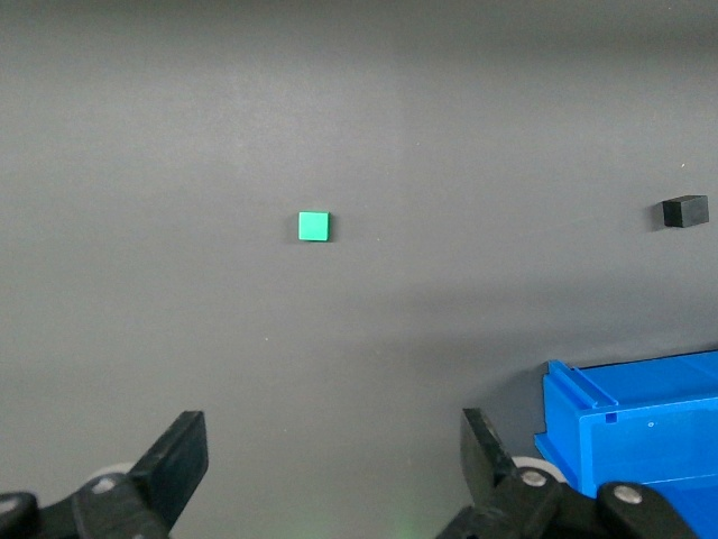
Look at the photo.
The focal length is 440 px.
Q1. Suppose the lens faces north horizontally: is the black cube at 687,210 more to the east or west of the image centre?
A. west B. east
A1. B

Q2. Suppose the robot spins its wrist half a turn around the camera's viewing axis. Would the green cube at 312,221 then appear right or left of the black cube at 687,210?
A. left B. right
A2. B

